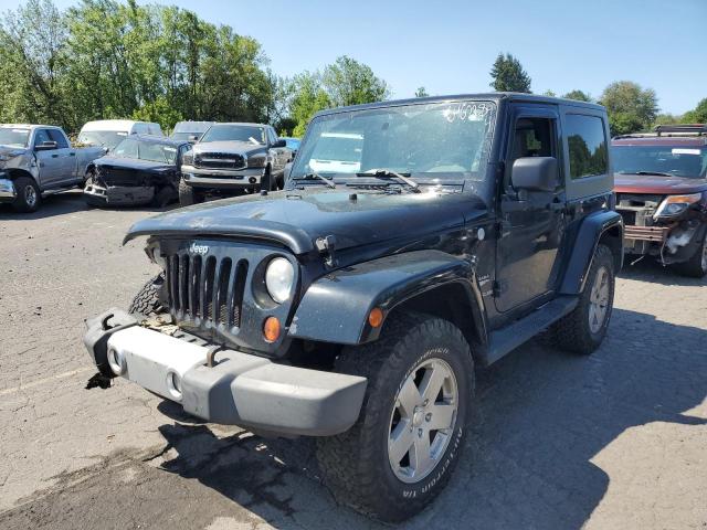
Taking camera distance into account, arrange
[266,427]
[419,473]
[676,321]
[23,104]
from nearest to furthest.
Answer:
[266,427], [419,473], [676,321], [23,104]

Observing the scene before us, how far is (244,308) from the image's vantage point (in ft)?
8.09

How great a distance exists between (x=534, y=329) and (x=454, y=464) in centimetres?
118

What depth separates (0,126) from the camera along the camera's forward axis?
44.0ft

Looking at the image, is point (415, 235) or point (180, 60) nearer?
point (415, 235)

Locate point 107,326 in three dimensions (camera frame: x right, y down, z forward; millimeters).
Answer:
(-1281, 320, 2906)

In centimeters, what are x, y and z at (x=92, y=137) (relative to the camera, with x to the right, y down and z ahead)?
(-926, -452, 1977)

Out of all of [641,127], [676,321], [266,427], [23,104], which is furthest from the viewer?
[641,127]

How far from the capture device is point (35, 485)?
9.33ft

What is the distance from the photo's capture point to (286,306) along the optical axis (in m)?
2.34

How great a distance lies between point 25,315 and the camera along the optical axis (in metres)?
5.55

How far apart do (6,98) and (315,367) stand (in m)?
44.4

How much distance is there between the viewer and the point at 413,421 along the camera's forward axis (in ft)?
8.30

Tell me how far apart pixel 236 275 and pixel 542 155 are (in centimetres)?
258

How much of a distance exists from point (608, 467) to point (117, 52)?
50019 millimetres

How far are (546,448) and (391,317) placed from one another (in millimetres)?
1402

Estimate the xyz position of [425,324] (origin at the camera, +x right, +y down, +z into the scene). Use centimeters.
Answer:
(33, 27, 251)

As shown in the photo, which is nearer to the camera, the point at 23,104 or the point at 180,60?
the point at 23,104

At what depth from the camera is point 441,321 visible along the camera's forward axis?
2.60m

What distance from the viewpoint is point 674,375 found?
4.23m

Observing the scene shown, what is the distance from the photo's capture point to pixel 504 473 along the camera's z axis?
2949 millimetres

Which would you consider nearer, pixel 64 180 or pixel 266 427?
pixel 266 427

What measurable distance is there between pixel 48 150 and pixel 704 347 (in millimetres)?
13868
